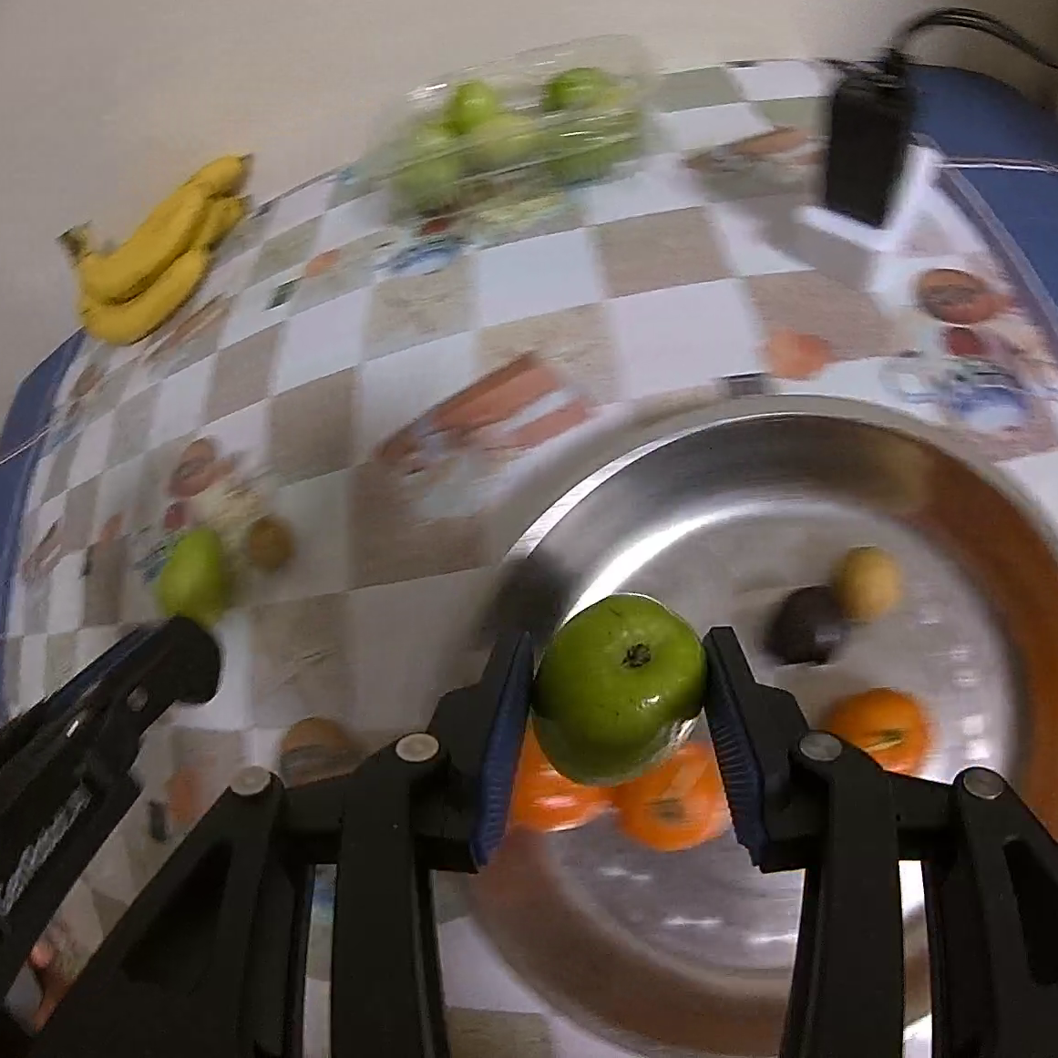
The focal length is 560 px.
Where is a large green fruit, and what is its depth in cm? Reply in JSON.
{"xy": [621, 677], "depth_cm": 10.0}
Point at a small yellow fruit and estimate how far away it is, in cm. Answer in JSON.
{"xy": [868, 579], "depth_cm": 16.9}
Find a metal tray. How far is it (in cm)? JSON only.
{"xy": [737, 504], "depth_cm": 20.1}
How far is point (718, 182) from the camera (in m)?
0.281
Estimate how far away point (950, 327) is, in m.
0.222
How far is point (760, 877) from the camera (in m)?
0.154
